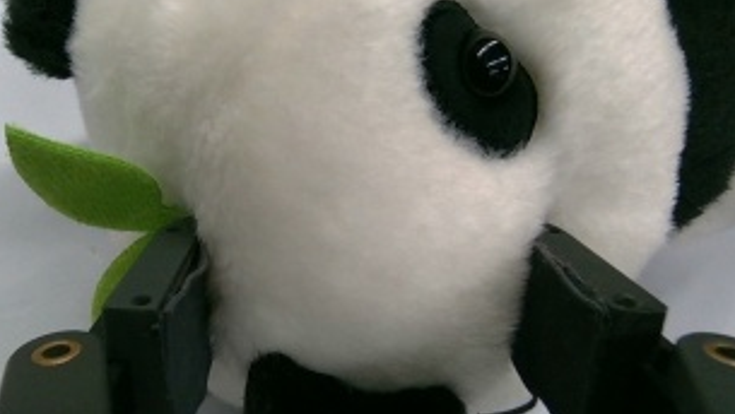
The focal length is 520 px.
the green leaf at (83, 184) depth estimate ... 81 mm
farther-by the spot at (381, 145) vs the spot at (165, 292) ... 24 mm
the spot at (172, 261)/the spot at (377, 306) farther from lens ... the spot at (377, 306)
the spot at (478, 32) observed depth ... 101 mm
distance the spot at (377, 306) to the green leaf at (83, 184) ... 56 mm
the spot at (468, 68) camera depth ... 99 mm
camera range to the spot at (475, 302) ... 87 mm
